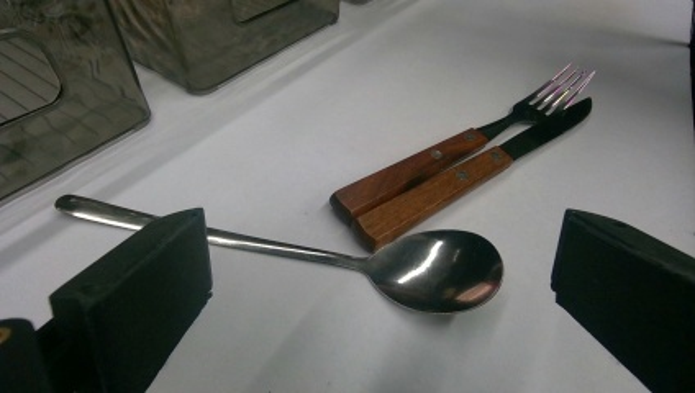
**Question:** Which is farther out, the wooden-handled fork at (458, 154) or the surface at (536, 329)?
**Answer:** The wooden-handled fork at (458, 154).

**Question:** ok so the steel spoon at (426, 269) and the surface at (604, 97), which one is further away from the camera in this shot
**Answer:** The surface at (604, 97).

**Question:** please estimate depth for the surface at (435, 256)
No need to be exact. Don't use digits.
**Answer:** Fourteen centimetres.

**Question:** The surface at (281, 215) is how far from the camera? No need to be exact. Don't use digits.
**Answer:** Sixteen centimetres.

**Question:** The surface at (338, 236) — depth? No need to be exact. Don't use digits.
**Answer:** Sixteen centimetres.

